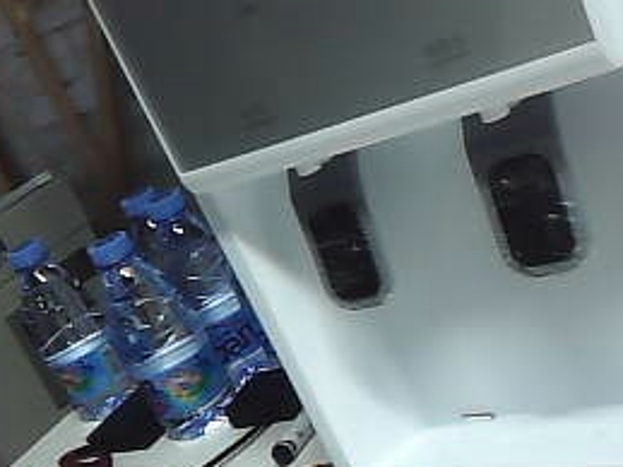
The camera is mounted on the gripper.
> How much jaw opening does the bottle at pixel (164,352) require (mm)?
Approx. 58 mm
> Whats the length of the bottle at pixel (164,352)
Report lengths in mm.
Approx. 157 mm
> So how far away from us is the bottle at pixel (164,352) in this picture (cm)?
Approx. 80.9 cm
